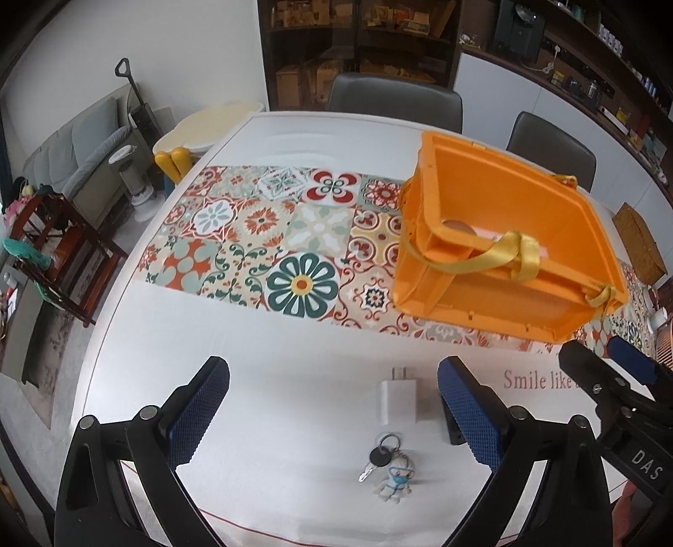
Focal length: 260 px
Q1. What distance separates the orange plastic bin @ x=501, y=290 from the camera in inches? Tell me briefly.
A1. 9.0 inches or so.

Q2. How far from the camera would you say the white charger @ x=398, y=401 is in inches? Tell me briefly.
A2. 9.1 inches, roughly.

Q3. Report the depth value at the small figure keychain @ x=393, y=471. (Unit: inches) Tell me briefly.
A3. Approximately 7.7 inches.

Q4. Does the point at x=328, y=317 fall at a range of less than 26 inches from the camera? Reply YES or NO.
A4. YES.

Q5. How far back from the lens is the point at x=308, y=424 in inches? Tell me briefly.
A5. 9.5 inches, roughly.

